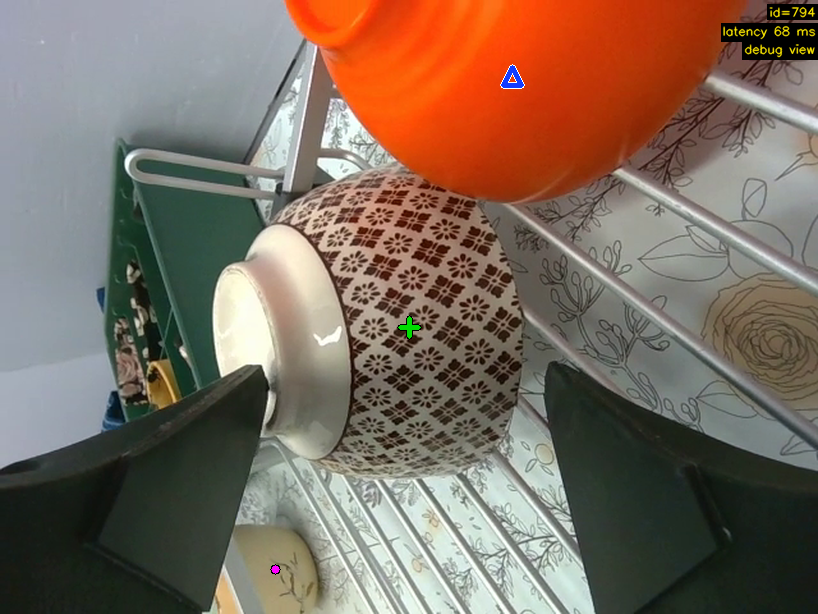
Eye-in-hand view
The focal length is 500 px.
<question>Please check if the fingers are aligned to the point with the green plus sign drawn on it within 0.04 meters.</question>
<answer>yes</answer>
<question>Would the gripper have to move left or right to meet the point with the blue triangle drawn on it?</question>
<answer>right</answer>
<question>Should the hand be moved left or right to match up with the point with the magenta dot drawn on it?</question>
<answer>left</answer>
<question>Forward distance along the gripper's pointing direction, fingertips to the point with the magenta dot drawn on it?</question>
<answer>about 0.010 meters</answer>
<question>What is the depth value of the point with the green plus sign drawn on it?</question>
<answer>about 0.134 meters</answer>
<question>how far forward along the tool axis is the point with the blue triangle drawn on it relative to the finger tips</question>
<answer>about 0.008 meters</answer>
